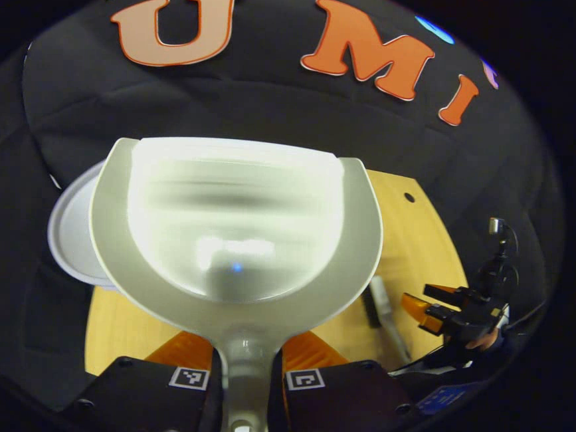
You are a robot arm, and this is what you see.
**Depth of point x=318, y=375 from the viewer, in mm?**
Roughly 61 millimetres.

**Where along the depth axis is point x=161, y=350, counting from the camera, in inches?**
Looks like 2.7 inches.

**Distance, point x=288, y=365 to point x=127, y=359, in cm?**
I'd say 7.1 centimetres.

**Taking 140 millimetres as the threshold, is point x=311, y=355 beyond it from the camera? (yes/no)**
no

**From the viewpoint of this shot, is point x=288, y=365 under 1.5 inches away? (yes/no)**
no

